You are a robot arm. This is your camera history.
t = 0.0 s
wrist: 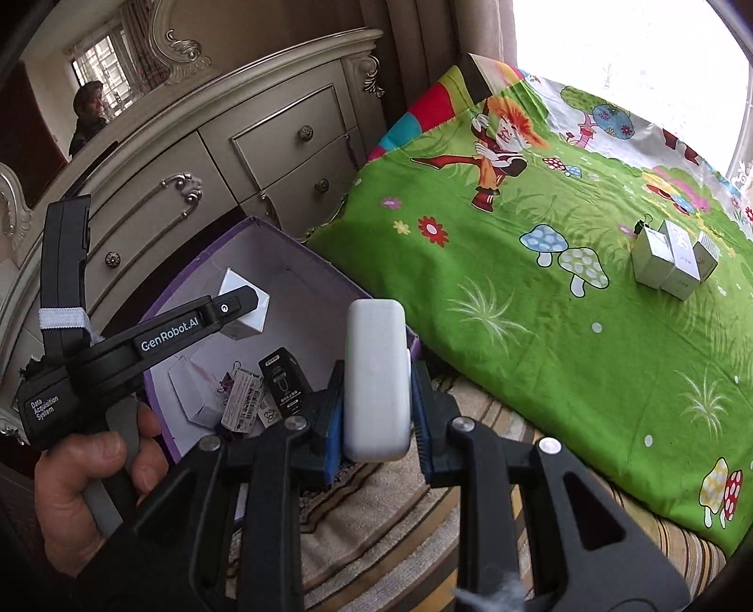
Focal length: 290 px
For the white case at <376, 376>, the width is 2 cm.
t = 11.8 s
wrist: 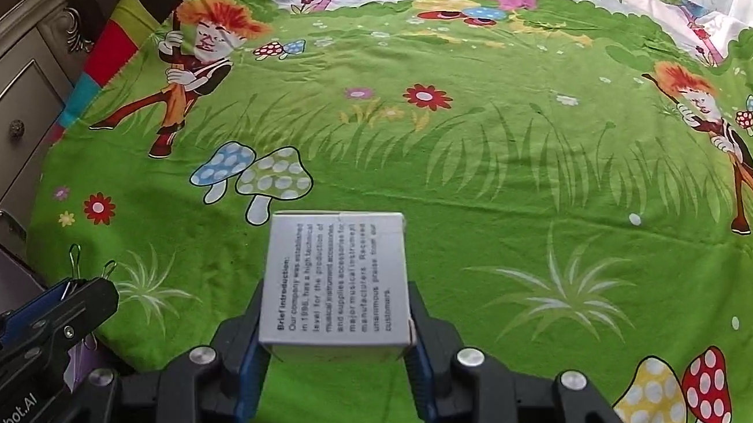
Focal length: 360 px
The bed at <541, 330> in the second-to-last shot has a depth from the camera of 21 cm.
